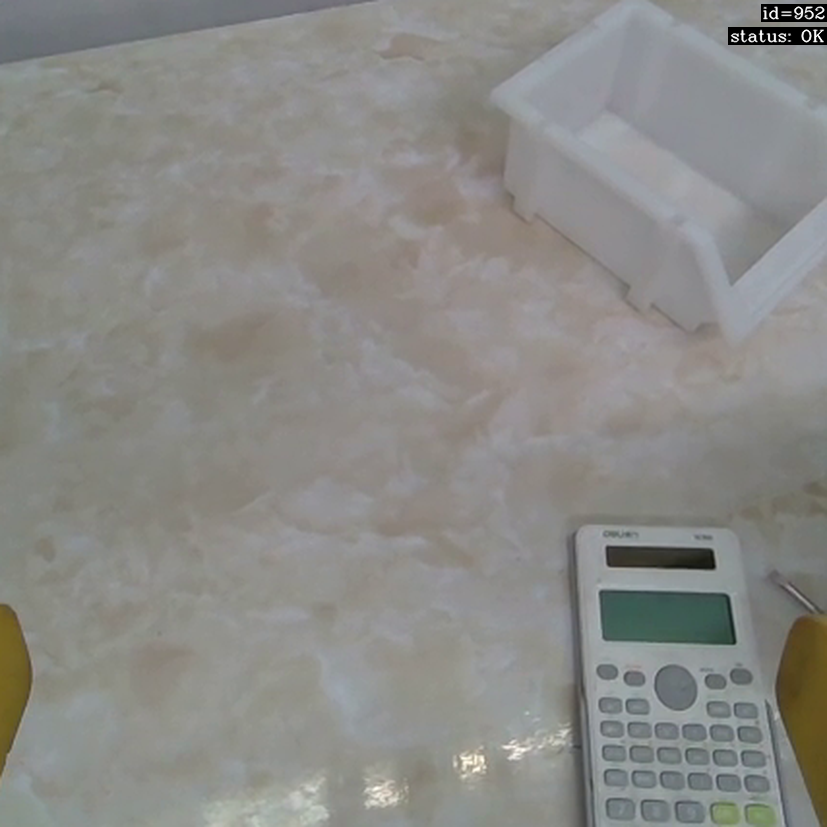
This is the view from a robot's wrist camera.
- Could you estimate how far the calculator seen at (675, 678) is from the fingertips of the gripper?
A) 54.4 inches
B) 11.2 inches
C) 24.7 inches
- B
